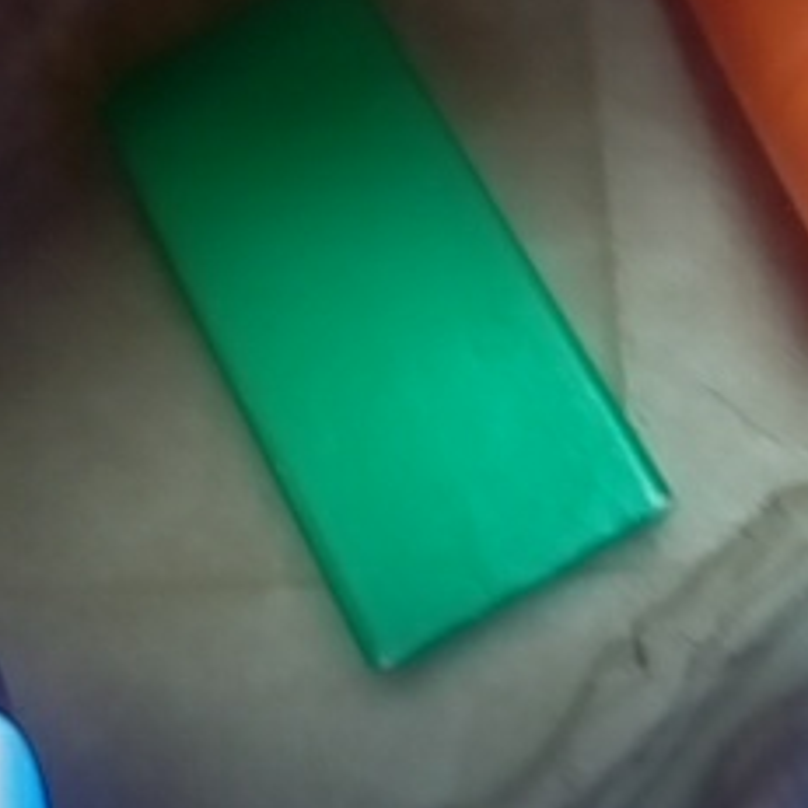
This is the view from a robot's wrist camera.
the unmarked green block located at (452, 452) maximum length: 61 millimeters
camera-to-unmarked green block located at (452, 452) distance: 101 millimeters
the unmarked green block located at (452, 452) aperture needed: 29 millimeters
